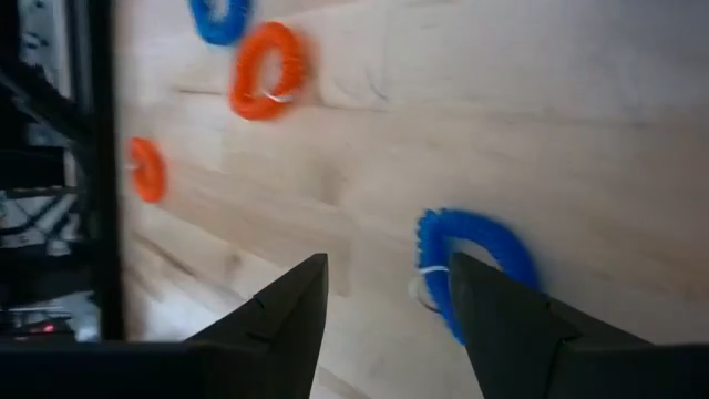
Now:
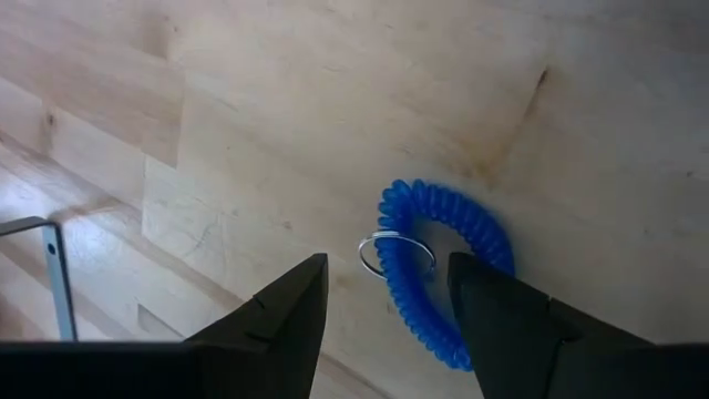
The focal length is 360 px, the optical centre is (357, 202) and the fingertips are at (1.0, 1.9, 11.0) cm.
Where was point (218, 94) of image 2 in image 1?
[387, 231]
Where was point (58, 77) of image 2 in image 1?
[244, 225]
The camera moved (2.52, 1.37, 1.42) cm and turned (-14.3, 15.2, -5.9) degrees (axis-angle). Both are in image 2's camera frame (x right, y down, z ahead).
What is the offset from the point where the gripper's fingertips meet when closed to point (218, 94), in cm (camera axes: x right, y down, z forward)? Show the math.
Same point in image 1: (387, 231)
Lens distortion: small
Corrected for the turn = (387, 231) rotated by (14.3, -15.2, 5.9) degrees = (292, 138)
Shift in x = 292 − 218 = 74 px
Pixels from centre = 292 − 357 = -65 px
Depth = (focal length × move right − pixels from centre × move ahead) / shift = (360 × 2.52 − (-65) × 1.42) / 74 = (907.2 − (-92.3)) / 74 = 999.5 / 74 = 13.5 cm
Right of the camera = (x − centre x) × depth / focal length = (218 − 357) × 13.5 / 360 = -5.2 cm
Down from the camera = (y − centre y) × depth / focal length = (94 − 202) × 13.5 / 360 = -4.0 cm
Offset = (right, down, depth) − fingertips = (-5.2, -4.0, 13.5) − (1.0, 1.9, 11.0) = (-6.2, -5.9, 2.5) cm
Between the fingers? no
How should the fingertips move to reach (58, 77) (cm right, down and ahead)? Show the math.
Same point in image 1: (244, 225)
Lens distortion: small
Corrected for the turn = (244, 225) rotated by (14.3, -15.2, 5.9) degrees = (125, 112)
Shift in x = 125 − 58 = 67 px
Pixels from centre = 125 − 357 = -232 px
Depth = (focal length × move right − pixels from centre × move ahead) / shift = (360 × 2.52 − (-232) × 1.42) / 67 = (907.2 − (-329.44)) / 67 = 1236.64 / 67 = 18.5 cm
Right of the camera ≈ -15.6 cm
Down from the camera ≈ -6.5 cm
Offset = (right, down, depth) − fingertips = (-15.6, -6.5, 18.5) − (1.0, 1.9, 11.0) = (-16.6, -8.4, 7.5) cm
Between the fingers? no
